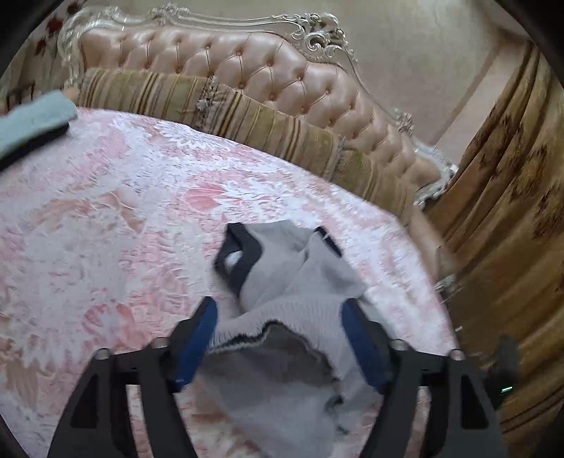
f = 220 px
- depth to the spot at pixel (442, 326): 16 in
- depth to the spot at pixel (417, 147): 42 in
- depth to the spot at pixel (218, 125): 24 in
